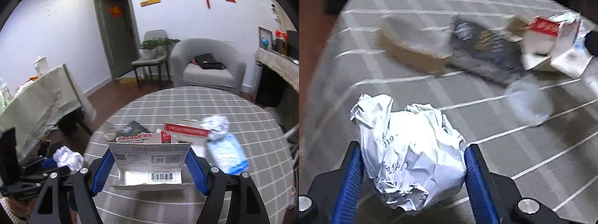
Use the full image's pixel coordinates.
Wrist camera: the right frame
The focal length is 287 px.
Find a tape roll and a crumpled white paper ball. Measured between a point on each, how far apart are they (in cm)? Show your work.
Tape roll: pixel (411, 44), depth ≈ 23.0 cm
Crumpled white paper ball: pixel (411, 156), depth ≈ 11.1 cm
Gap across the image ≈ 5.8 cm
Depth gap = 23.0 - 11.1 = 11.9 cm
Total distance = √(gap across the image² + depth gap²) = √(5.8² + 11.9²) = 13.2 cm
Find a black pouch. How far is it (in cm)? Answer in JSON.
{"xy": [486, 49], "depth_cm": 22.9}
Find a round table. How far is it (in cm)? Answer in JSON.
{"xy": [579, 165], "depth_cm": 18.3}
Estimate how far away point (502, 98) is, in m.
0.22
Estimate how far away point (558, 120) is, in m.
0.22
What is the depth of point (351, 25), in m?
0.24
